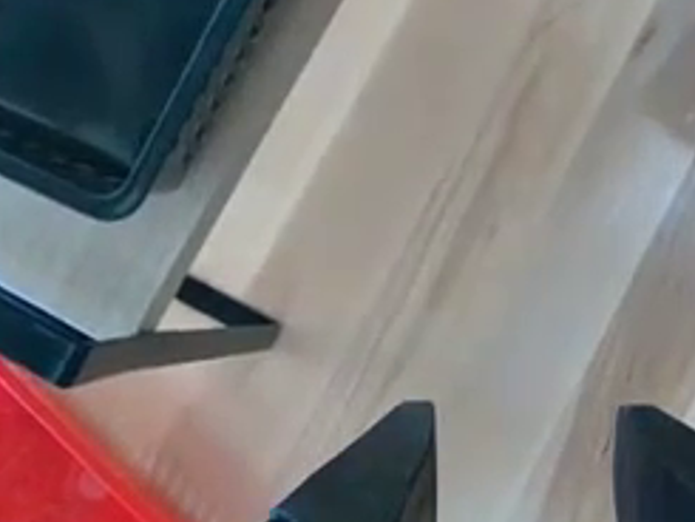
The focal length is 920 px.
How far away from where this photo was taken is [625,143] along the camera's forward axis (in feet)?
1.221

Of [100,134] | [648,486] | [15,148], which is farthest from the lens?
[100,134]

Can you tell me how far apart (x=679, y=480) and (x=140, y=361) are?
0.178 meters

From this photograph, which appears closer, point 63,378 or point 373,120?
point 63,378

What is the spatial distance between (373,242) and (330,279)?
23mm

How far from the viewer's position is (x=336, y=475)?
3.26 inches

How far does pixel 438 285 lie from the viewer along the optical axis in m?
0.374

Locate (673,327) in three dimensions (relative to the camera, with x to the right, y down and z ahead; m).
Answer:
(0.132, 0.027, 0.359)

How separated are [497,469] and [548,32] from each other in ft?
0.599

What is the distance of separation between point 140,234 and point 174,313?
0.498ft

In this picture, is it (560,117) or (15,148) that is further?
(560,117)

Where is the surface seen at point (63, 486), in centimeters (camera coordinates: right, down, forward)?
(-11.2, 9.0, 38.0)

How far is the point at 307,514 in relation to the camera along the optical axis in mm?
75

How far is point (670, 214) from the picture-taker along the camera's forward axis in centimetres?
36.6

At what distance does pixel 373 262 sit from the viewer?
1.242 ft

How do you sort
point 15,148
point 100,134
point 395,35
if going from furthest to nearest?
1. point 395,35
2. point 100,134
3. point 15,148

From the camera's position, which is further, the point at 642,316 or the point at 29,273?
the point at 642,316

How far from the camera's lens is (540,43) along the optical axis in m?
0.383

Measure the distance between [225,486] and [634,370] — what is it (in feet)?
0.559

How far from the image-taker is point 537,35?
384mm

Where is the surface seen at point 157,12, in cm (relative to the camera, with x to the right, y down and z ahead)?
(-4.7, -6.2, 24.0)

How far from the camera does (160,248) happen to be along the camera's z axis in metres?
0.234

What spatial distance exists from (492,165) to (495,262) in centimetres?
4.0
